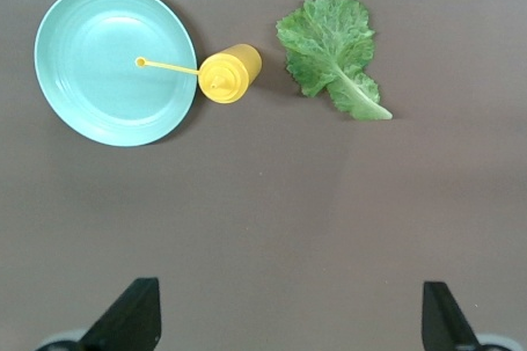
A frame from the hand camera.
| gripper advance needed to reach the green lettuce leaf | 39.0 cm |
| Image vertical correction to aim the jaws at the yellow squeeze bottle | up |
| required lateral move for the green lettuce leaf | right |
| side shift to align with the yellow squeeze bottle | 7.7 cm to the left |
| TCP to the yellow squeeze bottle along tool axis | 26.3 cm |
